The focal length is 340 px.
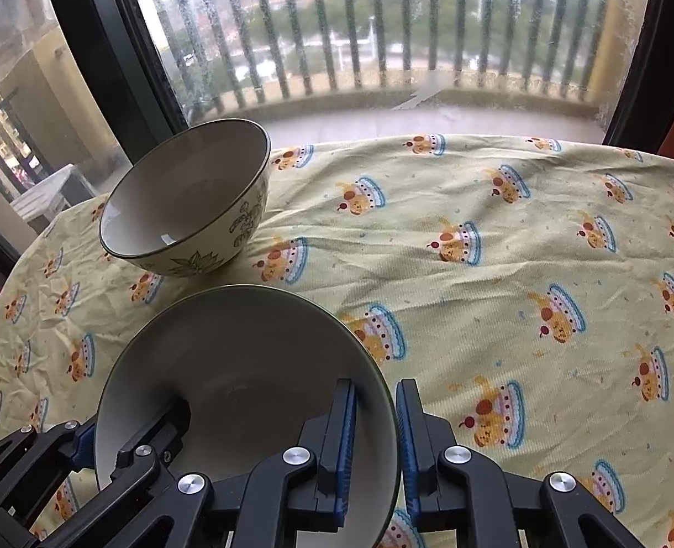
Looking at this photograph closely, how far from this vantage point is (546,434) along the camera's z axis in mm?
139

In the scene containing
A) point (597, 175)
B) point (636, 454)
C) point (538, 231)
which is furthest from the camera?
point (597, 175)

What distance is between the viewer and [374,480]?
9.4cm

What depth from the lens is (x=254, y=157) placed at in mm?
208

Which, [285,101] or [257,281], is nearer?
[257,281]

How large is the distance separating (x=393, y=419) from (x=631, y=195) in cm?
30.6

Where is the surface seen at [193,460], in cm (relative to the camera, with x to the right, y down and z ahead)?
(-6.9, 8.3, 13.0)

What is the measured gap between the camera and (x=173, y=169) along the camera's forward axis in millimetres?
232

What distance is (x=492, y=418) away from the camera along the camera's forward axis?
0.150m

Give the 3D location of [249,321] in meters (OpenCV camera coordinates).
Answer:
(-0.036, 0.019, 0.136)

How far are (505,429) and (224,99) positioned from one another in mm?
534

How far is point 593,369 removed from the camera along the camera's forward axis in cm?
15.1

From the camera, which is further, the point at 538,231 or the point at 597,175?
the point at 597,175

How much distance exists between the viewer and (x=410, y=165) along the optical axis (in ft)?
0.873

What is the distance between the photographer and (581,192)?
8.87 inches

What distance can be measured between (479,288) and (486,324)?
2.4 centimetres

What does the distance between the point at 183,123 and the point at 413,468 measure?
567mm

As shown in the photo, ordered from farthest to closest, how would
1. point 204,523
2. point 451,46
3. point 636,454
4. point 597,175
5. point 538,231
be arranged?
point 451,46 > point 597,175 > point 538,231 > point 636,454 > point 204,523

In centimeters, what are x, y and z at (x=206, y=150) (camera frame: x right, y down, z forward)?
(-9.9, -9.4, 23.2)

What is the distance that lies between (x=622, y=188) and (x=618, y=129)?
307 millimetres

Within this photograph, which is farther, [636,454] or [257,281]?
[257,281]

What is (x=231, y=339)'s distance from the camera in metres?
0.140

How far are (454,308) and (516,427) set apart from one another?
0.077 meters
